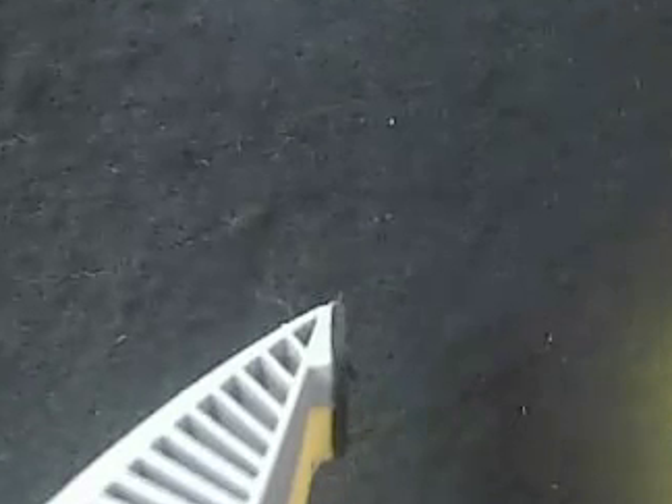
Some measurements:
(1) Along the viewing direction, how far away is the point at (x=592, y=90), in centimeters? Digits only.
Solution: 19.2
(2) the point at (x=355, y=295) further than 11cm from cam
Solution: yes
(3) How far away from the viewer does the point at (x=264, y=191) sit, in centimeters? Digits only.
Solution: 18.6
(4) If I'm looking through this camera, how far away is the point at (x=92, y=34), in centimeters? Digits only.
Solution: 20.1
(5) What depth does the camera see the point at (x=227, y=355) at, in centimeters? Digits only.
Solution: 17.6
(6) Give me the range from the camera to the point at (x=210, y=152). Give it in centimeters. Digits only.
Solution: 19.0
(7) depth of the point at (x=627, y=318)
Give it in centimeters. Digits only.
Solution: 17.5
